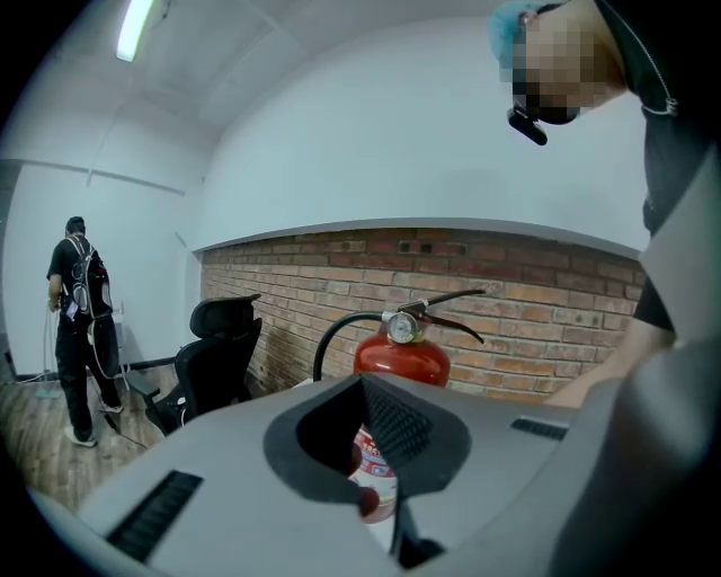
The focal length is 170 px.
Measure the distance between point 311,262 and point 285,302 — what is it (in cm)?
27.4

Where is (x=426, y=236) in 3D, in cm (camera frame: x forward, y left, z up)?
(55.6, -23.5, 18.4)

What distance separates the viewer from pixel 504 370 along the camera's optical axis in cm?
42.5

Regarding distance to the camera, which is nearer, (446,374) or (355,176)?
(446,374)

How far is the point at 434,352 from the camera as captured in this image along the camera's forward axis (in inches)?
7.71

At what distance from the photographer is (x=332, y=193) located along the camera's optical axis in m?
0.552

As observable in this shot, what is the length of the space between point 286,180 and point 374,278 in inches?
23.74

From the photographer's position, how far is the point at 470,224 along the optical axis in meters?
0.413

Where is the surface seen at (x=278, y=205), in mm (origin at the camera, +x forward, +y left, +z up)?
(688, 365, 379)

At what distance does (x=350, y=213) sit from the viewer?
0.522m

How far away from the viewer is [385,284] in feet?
2.044

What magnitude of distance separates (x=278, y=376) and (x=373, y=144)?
1224mm

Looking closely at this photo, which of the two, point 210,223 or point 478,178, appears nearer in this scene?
point 478,178

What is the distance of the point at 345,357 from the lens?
2.271 feet

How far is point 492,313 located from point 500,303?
4.1cm

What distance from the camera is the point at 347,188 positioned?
1.723 feet

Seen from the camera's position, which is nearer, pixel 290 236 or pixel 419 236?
pixel 419 236

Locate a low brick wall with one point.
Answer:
(541,317)

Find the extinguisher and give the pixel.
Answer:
[402,351]
